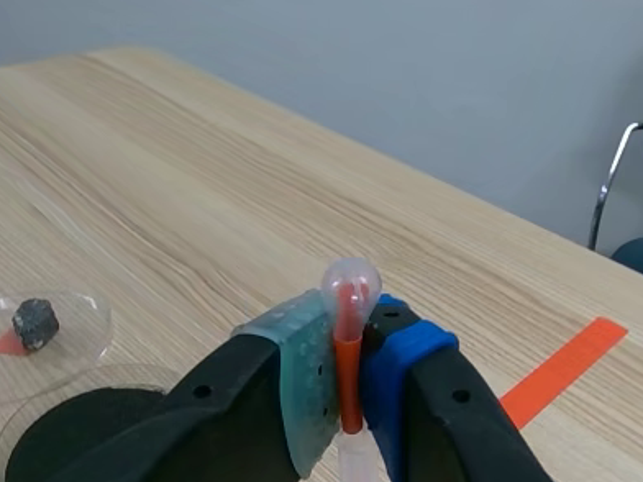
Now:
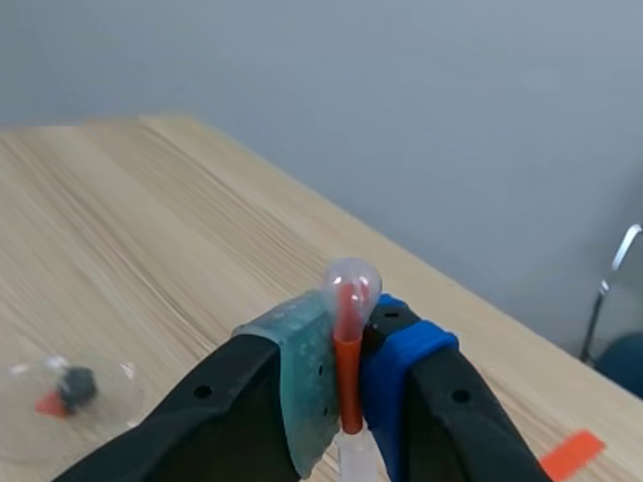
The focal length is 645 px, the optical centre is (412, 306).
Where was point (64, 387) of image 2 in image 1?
[22, 323]
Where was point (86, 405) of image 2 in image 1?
[48, 341]
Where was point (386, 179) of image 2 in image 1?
[363, 103]
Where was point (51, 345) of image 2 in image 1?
[6, 283]
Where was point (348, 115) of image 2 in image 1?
[316, 36]
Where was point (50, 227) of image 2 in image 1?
out of view
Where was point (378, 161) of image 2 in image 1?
[352, 84]
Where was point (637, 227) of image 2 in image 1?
[633, 123]
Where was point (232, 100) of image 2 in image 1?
[190, 33]
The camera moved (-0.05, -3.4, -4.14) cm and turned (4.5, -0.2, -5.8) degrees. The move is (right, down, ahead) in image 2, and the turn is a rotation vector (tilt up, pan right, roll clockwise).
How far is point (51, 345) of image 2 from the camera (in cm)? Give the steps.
Match in image 1: (6, 283)
Lens distortion: small
Corrected for the turn = (6, 283) rotated by (-4.5, 0.2, 5.8) degrees = (12, 293)
Shift in y = 293 - 345 = -52 px
Pixels from centre = 293 - 306 = -13 px
Depth = (focal length * move down - pixels from centre * move ahead) / shift = (645 * (-3.4) - (-13) * (-4.14)) / (-52) = (-2193 - 53.82) / (-52) = -2246.82 / (-52) = 43.2 cm
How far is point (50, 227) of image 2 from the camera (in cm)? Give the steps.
Match in image 1: out of view, so can't triangulate
Depth by eye ≈ 55.1 cm
